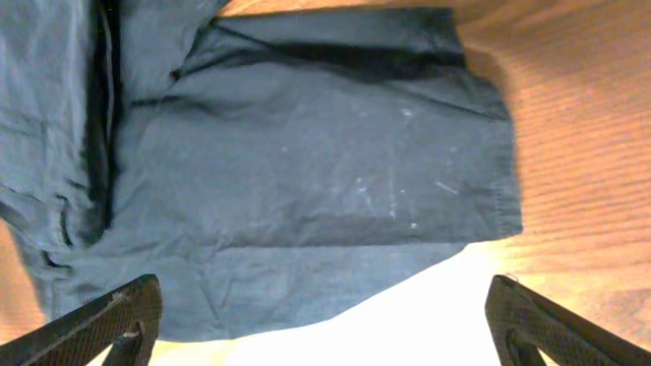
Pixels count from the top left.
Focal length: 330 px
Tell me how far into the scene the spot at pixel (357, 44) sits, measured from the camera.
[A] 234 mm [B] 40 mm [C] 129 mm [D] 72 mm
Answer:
A
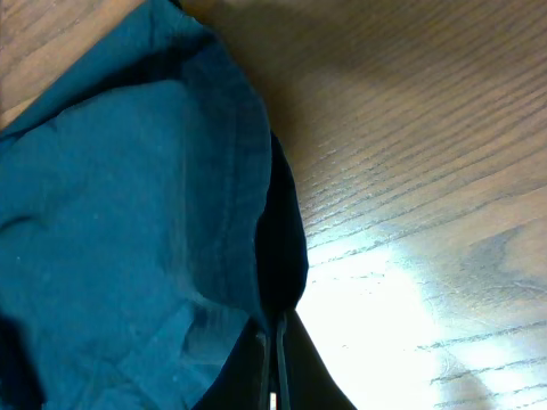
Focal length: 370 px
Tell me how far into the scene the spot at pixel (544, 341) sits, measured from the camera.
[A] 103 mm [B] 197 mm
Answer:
B
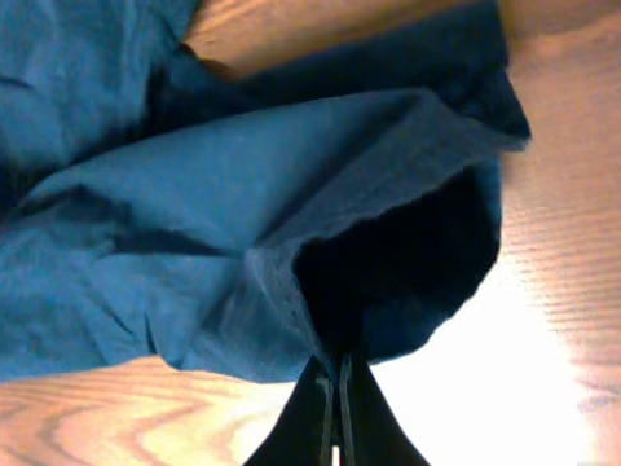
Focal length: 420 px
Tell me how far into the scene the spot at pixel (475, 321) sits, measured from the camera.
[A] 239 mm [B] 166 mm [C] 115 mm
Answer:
A
